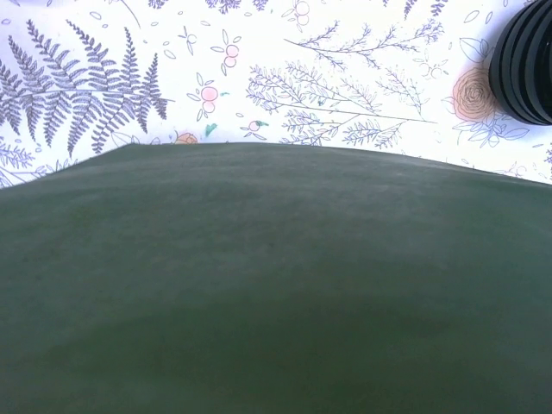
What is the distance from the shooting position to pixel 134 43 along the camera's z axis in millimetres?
256

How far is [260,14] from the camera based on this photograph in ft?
0.828

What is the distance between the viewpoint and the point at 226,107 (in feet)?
0.884

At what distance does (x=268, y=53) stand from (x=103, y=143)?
15.1cm

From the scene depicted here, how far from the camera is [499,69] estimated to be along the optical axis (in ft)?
0.790

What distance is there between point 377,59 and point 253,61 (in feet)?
0.316

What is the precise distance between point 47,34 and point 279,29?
17.7cm

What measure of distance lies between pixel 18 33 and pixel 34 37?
11 millimetres

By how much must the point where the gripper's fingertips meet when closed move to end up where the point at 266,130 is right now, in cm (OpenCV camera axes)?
(-0.7, -8.4, 12.5)

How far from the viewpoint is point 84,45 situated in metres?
0.256

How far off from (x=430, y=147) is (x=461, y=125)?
0.096 feet

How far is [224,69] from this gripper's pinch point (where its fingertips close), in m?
0.176

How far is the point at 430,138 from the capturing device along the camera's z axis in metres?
0.277

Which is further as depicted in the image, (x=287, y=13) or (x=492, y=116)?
(x=492, y=116)

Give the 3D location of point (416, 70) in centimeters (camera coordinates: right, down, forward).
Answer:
(11.0, -11.0, 26.4)

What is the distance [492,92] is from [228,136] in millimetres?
215

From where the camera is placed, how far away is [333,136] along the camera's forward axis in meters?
0.276

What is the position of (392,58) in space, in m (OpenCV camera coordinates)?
(0.090, -0.119, 0.261)

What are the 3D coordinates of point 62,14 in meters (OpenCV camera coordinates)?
(-0.160, -0.147, 0.251)

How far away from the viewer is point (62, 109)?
268 millimetres

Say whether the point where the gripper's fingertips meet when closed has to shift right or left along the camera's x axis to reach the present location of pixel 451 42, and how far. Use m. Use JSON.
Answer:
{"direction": "right", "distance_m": 0.137}

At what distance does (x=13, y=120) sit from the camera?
10.62 inches
